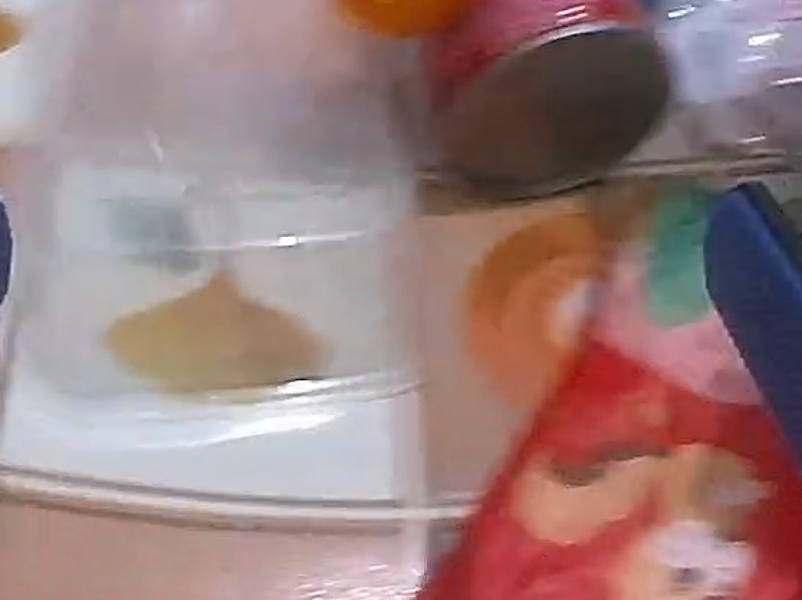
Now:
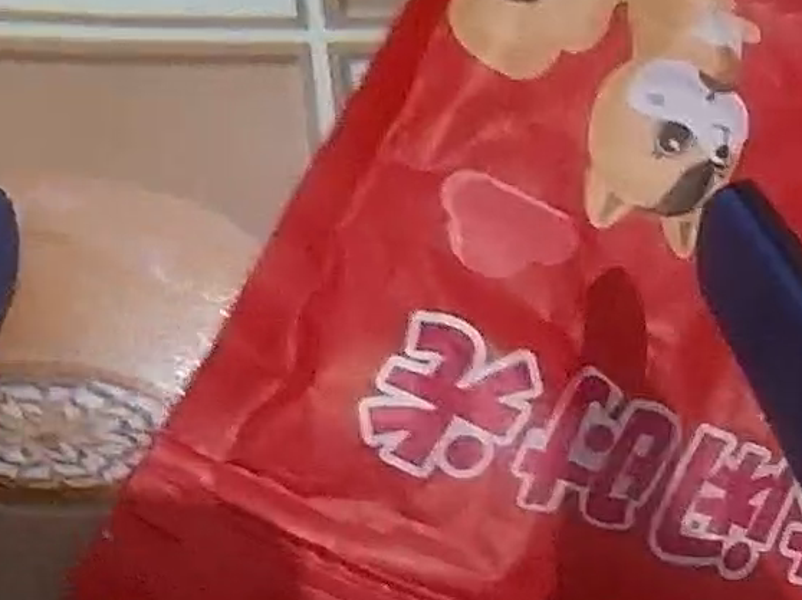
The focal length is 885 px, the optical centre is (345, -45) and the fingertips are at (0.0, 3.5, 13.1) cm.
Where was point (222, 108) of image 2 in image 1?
[341, 566]
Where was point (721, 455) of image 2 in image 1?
out of view
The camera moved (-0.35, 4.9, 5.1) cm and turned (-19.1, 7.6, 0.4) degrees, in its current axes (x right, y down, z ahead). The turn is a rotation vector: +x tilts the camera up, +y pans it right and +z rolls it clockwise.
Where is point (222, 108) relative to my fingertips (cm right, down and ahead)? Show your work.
In image 1: (341, 566)
Lens distortion: too large to triangulate
Depth ≈ 13.9 cm
Right of the camera = (x - centre x) · depth / focal length = (222 - 345) · 13.9 / 885 = -1.9 cm
Down from the camera = (y - centre y) · depth / focal length = (108 - (-45)) · 13.9 / 885 = 2.4 cm
Offset = (right, down, depth) - fingertips = (-1.9, 2.4, 13.9) - (0.0, 3.5, 13.1) = (-1.9, -1.1, 0.8) cm
Would closing now pinch that exact spot? maybe
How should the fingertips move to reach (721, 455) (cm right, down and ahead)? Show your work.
In image 1: out of view, so can't triangulate
Depth ≈ 11.1 cm
Right of the camera ≈ 5.8 cm
Down from the camera ≈ 7.7 cm
Offset = (right, down, depth) - fingertips = (5.8, 7.7, 11.1) - (0.0, 3.5, 13.1) = (5.8, 4.2, -2.0) cm
Would closing now pinch that exact spot? no
